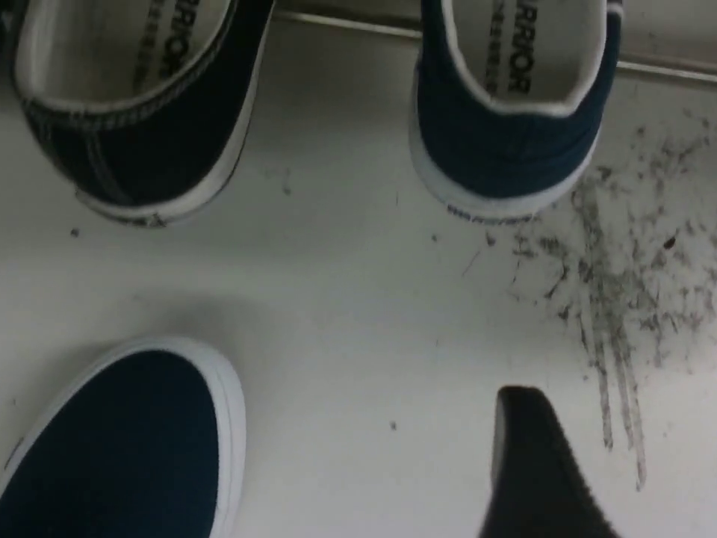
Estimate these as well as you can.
Let me know the depth of the spot at (145,268). About 0.322 m.
If you measured straight from the spot at (316,155) to the spot at (175,438) with a ruler, what would you get? That's roughly 0.150 m.
What's the depth of the spot at (122,316) in this frame? Somewhere near 0.317 m.
The spot at (680,404) is further than the spot at (508,504) by how much? It's 0.238 m deeper.
